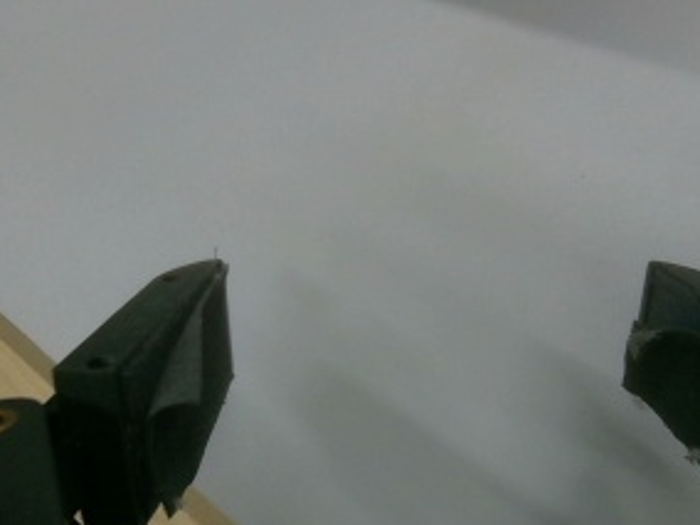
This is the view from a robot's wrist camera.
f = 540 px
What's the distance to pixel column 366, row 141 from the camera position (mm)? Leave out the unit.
163
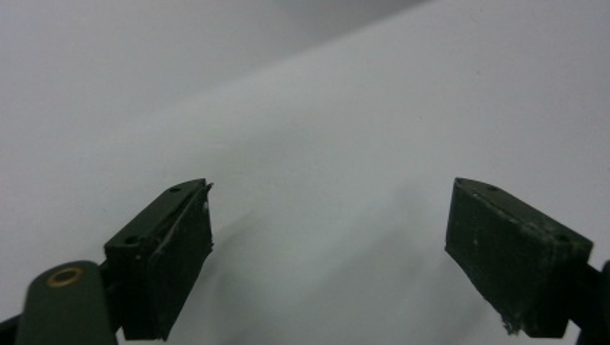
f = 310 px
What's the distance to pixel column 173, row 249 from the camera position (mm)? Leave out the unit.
69
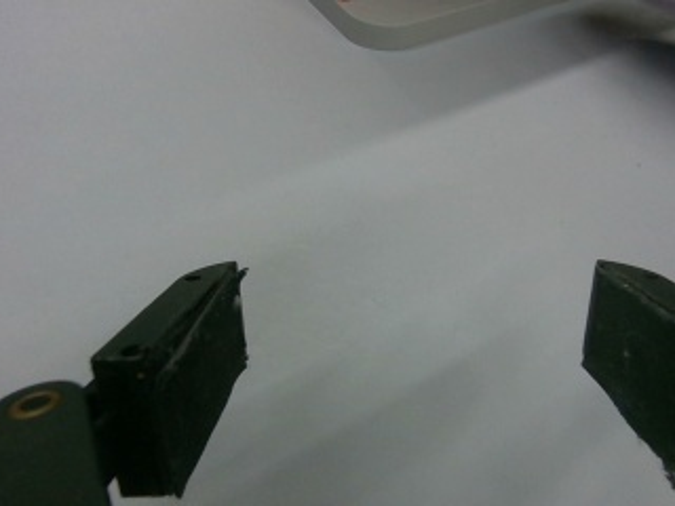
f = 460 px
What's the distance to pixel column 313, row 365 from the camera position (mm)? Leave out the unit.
131
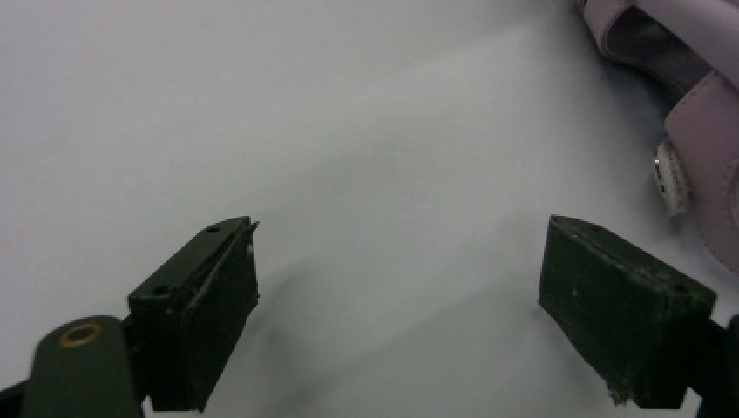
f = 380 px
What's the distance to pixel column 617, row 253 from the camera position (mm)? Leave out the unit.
71
